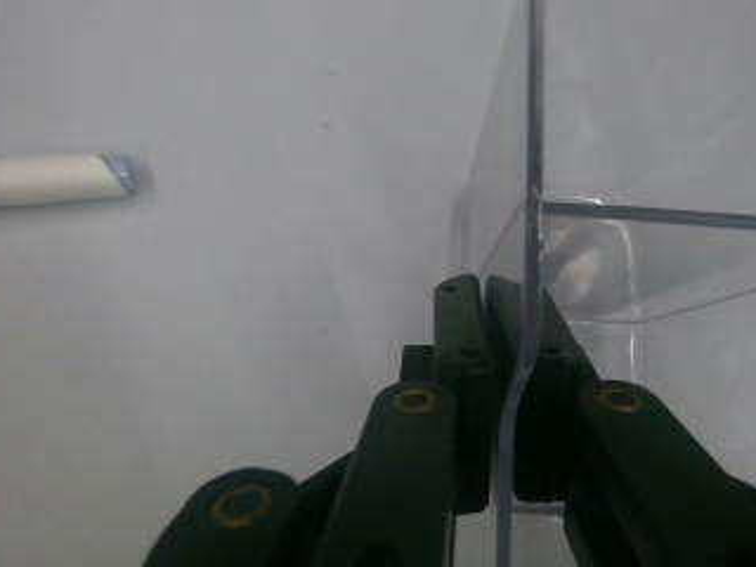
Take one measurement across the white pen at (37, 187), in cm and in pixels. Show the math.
Actual size: about 1.2 cm
Opposite edges: (36, 157), (39, 204)
Apparent size = sqrt((39 - 36)^2 + (204 - 157)^2) = 47 px
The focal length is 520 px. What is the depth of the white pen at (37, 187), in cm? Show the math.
Distance from the camera = focal length * actual size / apparent size = 520 * 1.2 / 47 = 13.3 cm
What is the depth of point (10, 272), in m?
0.14
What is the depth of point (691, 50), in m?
0.22
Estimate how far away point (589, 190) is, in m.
0.19
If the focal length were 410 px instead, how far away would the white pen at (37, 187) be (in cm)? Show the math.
Distance from the camera = focal length * actual size / apparent size = 410 * 1.2 / 47 = 10.5 cm
